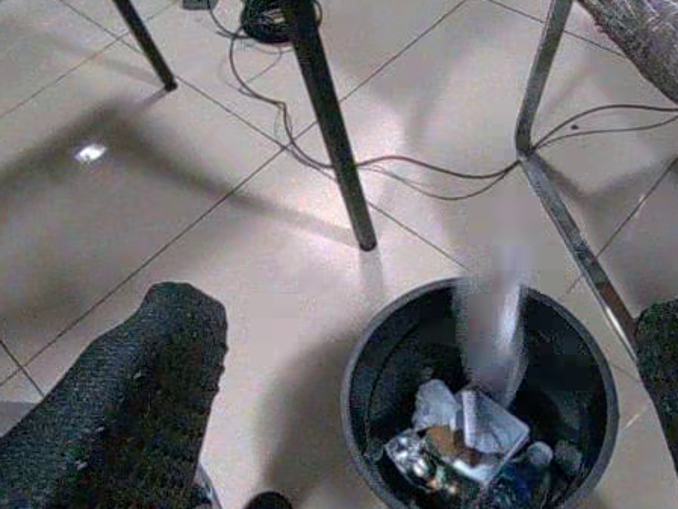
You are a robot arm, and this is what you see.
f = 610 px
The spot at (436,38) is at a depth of 112.7 cm.
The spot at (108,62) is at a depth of 128.0 cm.
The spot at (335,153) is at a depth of 79.3 cm.
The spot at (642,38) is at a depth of 57.0 cm.
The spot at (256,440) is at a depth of 81.5 cm.
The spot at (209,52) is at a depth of 123.5 cm.
